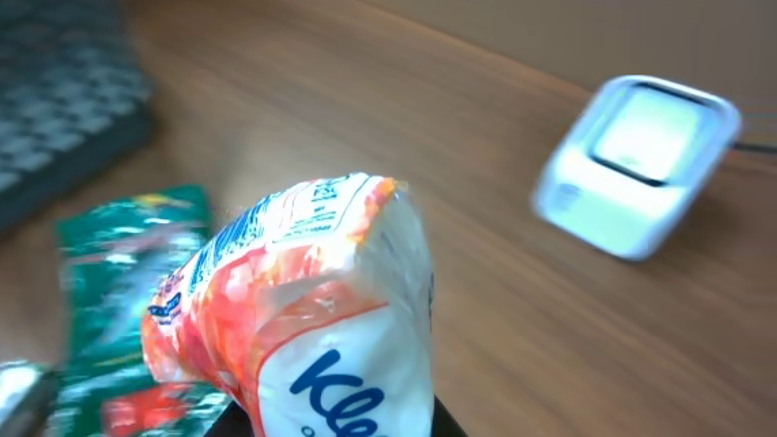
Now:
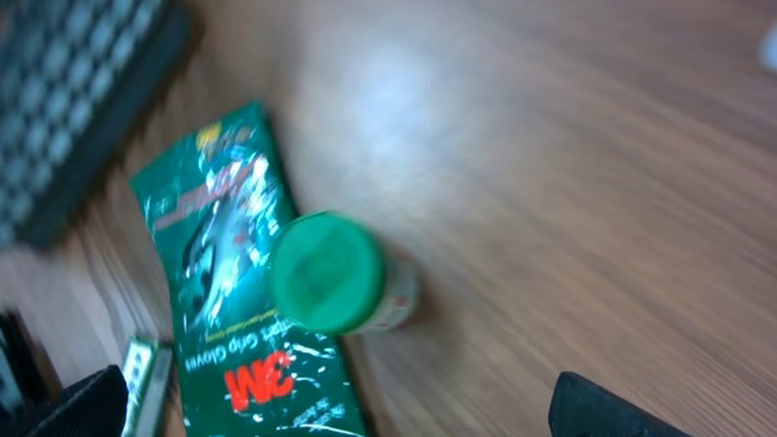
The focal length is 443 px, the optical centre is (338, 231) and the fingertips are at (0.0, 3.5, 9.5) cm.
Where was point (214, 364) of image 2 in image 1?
[100, 389]
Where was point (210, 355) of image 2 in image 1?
[98, 381]
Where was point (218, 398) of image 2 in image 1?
[95, 425]
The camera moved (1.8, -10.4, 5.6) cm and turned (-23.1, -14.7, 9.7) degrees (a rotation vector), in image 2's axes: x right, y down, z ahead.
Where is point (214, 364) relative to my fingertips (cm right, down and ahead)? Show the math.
Match in image 1: (100, 389)
Lens distortion: small
With the camera's turn undone = (100, 389) rotated by (23.1, 14.7, -9.7) degrees = (253, 222)
Shift in y = 222 - 364 = -142 px
Pixels from centre = 222 - 231 = -9 px
Depth = (focal length · move down - pixels from centre · move ahead) / shift = (443 · (-10.4) - (-9) · 5.6) / (-142) = (-4607.2 - (-50.4)) / (-142) = -4556.8 / (-142) = 32.1 cm
Right of the camera = (x - centre x) · depth / focal length = (214 - 338) · 32.1 / 443 = -9.0 cm
Down from the camera = (y - centre y) · depth / focal length = (364 - 231) · 32.1 / 443 = 9.6 cm
Offset = (right, down, depth) - fingertips = (-9.0, 9.6, 32.1) - (0.0, 3.5, 9.5) = (-9.0, 6.1, 22.6) cm
Between the fingers? no
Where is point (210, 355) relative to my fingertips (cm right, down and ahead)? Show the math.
Match in image 1: (98, 381)
Lens distortion: small
With the camera's turn undone = (98, 381) rotated by (23.1, 14.7, -9.7) degrees = (249, 216)
Shift in y = 216 - 355 = -139 px
Pixels from centre = 216 - 231 = -15 px
Depth = (focal length · move down - pixels from centre · move ahead) / shift = (443 · (-10.4) - (-15) · 5.6) / (-139) = (-4607.2 - (-84)) / (-139) = -4523.2 / (-139) = 32.5 cm
Right of the camera = (x - centre x) · depth / focal length = (210 - 338) · 32.5 / 443 = -9.4 cm
Down from the camera = (y - centre y) · depth / focal length = (355 - 231) · 32.5 / 443 = 9.1 cm
Offset = (right, down, depth) - fingertips = (-9.4, 9.1, 32.5) - (0.0, 3.5, 9.5) = (-9.4, 5.6, 23.0) cm
Between the fingers? no
